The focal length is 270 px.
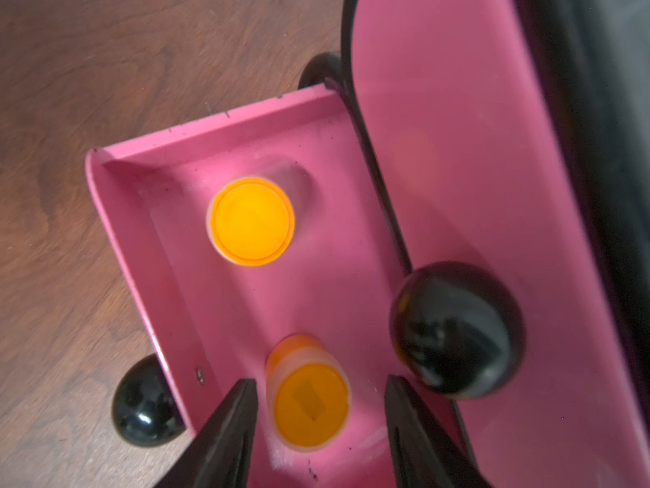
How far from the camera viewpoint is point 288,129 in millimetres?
128

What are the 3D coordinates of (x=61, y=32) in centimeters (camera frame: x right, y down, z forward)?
(-15.9, -11.9, 16.4)

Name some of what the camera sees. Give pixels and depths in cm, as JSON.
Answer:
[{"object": "orange paint can", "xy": [250, 222], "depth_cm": 10.6}]

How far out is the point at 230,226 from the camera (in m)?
0.10

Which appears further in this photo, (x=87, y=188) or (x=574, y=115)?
(x=87, y=188)

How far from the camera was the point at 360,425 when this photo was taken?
0.14 meters

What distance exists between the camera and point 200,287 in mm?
123

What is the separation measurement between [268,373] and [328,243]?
0.06 metres

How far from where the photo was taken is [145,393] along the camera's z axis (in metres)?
0.10

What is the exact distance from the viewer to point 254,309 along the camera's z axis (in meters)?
0.13

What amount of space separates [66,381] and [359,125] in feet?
0.67

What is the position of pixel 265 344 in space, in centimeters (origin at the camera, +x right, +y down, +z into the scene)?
(-2.8, 4.4, 12.9)

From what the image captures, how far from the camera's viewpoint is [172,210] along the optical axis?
121 mm

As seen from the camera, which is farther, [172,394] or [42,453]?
[42,453]

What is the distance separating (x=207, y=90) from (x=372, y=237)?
0.15 m

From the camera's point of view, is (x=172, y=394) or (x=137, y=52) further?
(x=137, y=52)

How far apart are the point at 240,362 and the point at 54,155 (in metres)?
0.16

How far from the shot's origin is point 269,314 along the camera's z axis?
13.0cm
